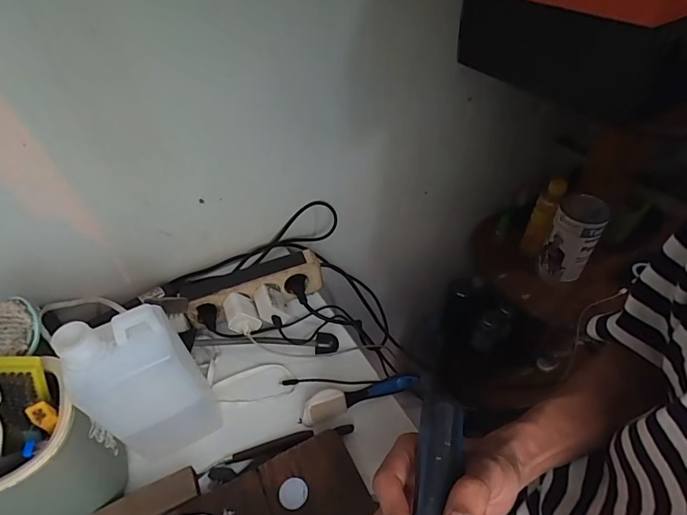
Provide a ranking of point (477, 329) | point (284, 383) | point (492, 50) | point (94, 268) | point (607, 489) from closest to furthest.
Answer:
point (607, 489) → point (284, 383) → point (94, 268) → point (492, 50) → point (477, 329)

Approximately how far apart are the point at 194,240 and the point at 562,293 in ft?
2.37

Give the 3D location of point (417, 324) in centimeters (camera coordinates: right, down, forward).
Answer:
(21.4, 19.3, 119.3)

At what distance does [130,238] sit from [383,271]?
0.69 meters

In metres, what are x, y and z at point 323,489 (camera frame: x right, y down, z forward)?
(-0.019, 0.222, 0.395)

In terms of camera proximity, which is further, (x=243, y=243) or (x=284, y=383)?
(x=243, y=243)

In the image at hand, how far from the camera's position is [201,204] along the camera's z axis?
0.62 meters

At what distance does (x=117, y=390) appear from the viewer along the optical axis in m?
0.35

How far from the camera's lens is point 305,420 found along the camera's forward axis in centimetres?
48.3

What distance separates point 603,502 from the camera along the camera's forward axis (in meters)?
0.32

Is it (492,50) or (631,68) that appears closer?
(492,50)

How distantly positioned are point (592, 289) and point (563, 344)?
1.308ft

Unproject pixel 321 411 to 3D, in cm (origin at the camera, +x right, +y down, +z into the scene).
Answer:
(-2.6, 17.9, 48.2)

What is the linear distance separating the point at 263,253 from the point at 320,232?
0.12m

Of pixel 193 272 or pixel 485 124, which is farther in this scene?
pixel 485 124

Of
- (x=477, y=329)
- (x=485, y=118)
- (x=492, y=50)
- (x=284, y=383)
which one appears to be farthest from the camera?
(x=477, y=329)

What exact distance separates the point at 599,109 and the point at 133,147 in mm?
940

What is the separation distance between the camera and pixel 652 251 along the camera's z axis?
0.87 m

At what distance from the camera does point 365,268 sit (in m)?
1.12

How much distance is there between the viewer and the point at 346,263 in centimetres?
109.4

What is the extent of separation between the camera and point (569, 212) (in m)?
0.76

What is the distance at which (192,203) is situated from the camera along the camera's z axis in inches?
24.03

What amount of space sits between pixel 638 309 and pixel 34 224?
668mm
